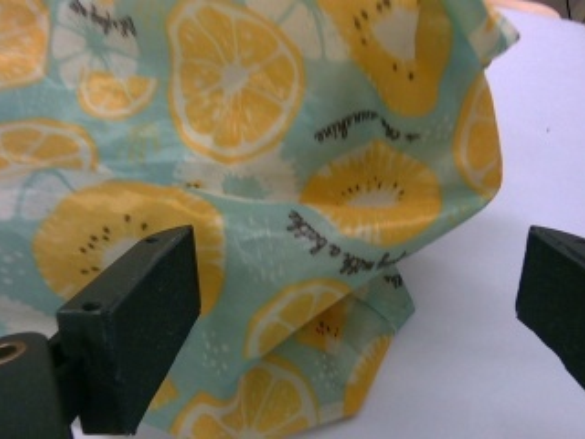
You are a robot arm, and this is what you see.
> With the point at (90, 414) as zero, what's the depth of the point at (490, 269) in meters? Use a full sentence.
The front-to-back separation from the point at (90, 414) back to the point at (490, 269) is 0.114 m.
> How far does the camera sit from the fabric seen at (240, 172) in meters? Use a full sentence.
The fabric seen at (240, 172) is at a depth of 0.127 m.
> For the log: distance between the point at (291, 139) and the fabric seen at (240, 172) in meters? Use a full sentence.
As the crow flies, the point at (291, 139) to the fabric seen at (240, 172) is 0.019 m.
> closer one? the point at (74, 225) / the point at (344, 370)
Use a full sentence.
Of the point at (74, 225) and the point at (344, 370), the lower depth value goes to the point at (74, 225).
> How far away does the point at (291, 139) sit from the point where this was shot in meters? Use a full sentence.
The picture puts the point at (291, 139) at a depth of 0.124 m.
